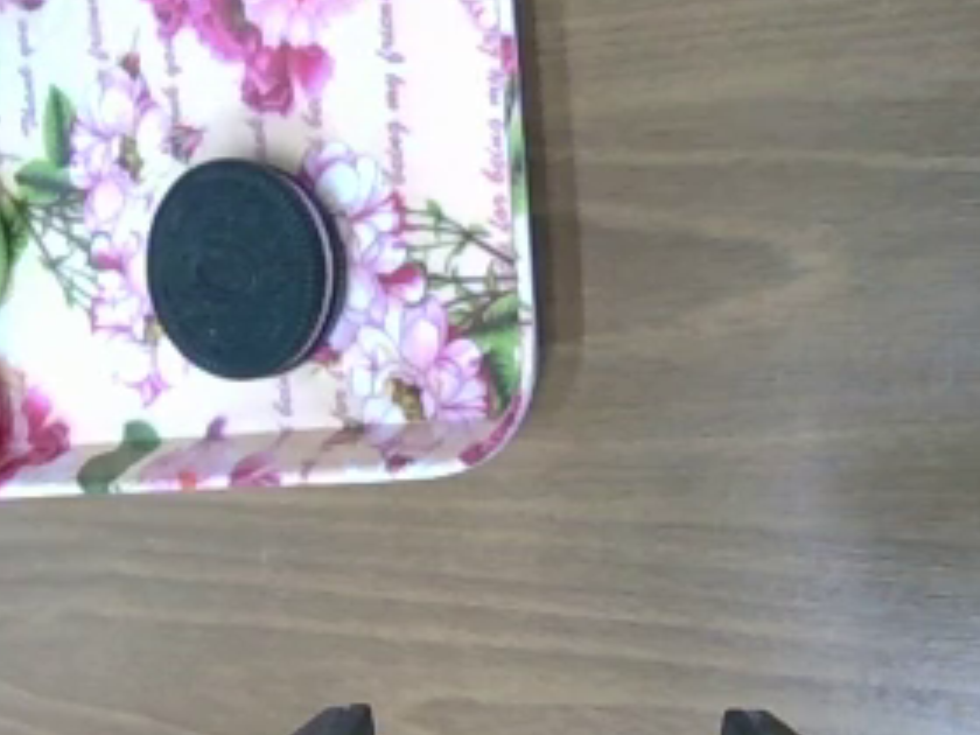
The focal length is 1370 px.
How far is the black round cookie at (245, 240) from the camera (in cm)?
28.4
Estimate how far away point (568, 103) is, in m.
0.263
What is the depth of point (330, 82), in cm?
28.3
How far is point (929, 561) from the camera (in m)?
0.245
